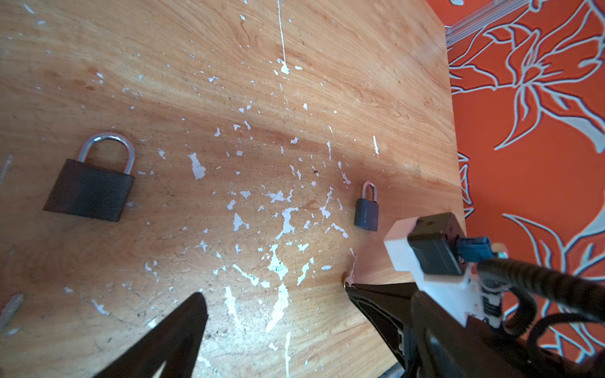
estimated 3D distance, the surface at (78,108) to the surface at (131,271) (cm): 10
the surface at (78,108) camera distance (cm): 13
the surface at (551,28) camera depth (cm): 51
the surface at (556,257)-the surface at (131,271) closer to camera: surface at (131,271)
depth of the surface at (449,23) (cm): 64
camera-to-surface at (304,72) distance (cm): 26
the surface at (484,228) depth from viewpoint (cm): 57
